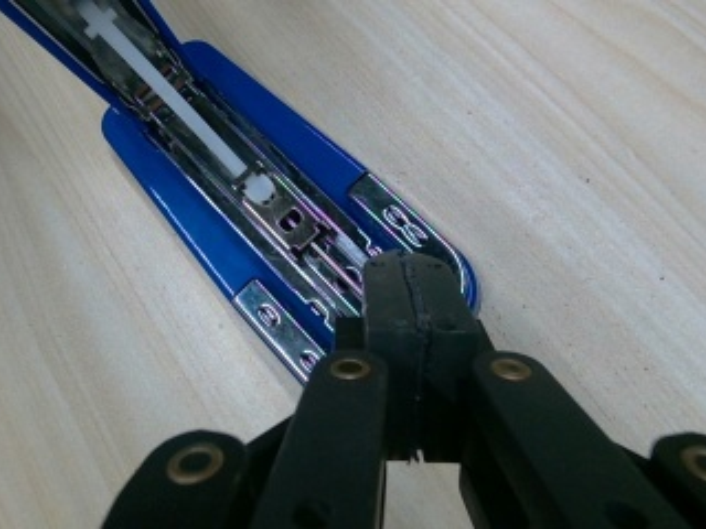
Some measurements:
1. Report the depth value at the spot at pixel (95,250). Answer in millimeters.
Close to 162 mm.
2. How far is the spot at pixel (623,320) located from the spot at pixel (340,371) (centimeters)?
Roughly 10 cm.
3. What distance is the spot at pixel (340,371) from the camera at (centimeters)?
6 cm or so.
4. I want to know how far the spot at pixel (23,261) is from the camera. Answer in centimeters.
The spot at pixel (23,261) sits about 17 cm away.
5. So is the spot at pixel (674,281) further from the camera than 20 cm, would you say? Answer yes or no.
No.
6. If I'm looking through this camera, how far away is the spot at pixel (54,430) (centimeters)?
It's roughly 15 cm from the lens.
